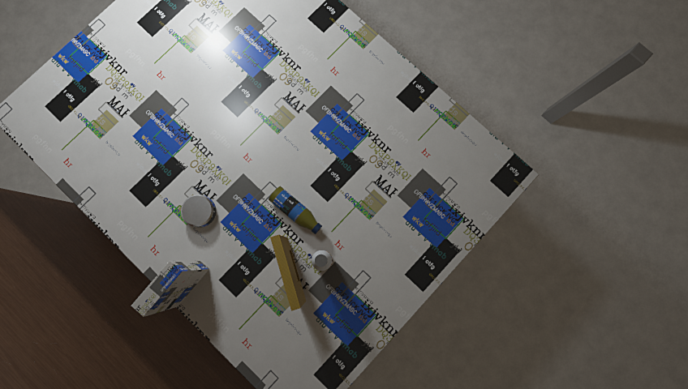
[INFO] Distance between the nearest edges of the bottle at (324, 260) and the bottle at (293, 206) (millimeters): 45
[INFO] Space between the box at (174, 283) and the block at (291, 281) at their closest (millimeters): 199
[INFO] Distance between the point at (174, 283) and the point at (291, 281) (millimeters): 258
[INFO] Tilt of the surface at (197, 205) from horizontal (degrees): 0
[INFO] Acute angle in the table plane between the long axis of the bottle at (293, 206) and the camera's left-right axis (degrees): 40
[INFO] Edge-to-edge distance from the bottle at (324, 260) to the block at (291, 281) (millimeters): 48
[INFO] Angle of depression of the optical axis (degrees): 82
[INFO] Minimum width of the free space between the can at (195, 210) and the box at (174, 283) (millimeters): 86
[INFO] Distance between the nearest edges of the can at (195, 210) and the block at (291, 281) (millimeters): 185
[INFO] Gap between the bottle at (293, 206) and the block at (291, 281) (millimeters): 43
